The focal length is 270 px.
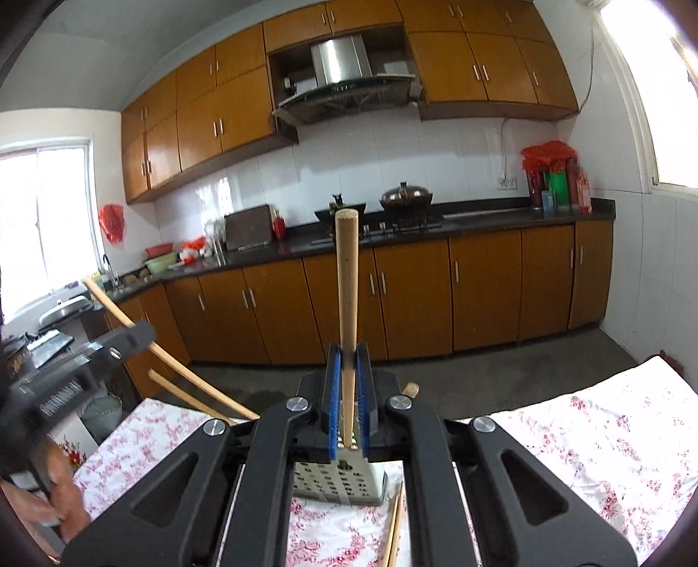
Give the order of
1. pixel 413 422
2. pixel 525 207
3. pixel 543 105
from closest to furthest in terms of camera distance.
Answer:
pixel 413 422 < pixel 543 105 < pixel 525 207

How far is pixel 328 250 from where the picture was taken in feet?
4.477

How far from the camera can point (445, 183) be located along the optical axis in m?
1.674

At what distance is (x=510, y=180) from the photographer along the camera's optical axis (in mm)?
1569

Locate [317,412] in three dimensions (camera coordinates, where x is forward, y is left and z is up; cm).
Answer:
(7.8, 1.0, -4.1)

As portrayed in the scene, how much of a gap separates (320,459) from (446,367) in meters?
1.499

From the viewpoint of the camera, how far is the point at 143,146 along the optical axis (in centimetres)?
153.9

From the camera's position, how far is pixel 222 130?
142.9cm

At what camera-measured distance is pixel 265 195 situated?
1.914m

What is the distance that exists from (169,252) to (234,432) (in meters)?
2.522

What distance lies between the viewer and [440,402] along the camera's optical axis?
1.147m

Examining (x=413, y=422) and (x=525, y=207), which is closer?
(x=413, y=422)

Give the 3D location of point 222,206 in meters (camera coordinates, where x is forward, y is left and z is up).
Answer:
(2.002, 1.044, 0.636)

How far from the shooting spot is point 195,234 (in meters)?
2.121

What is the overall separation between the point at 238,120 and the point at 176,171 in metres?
0.630

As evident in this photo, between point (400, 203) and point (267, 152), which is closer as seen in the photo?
point (400, 203)

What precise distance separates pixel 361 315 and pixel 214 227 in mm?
1395

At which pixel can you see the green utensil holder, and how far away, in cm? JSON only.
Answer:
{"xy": [340, 482], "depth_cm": 23.5}
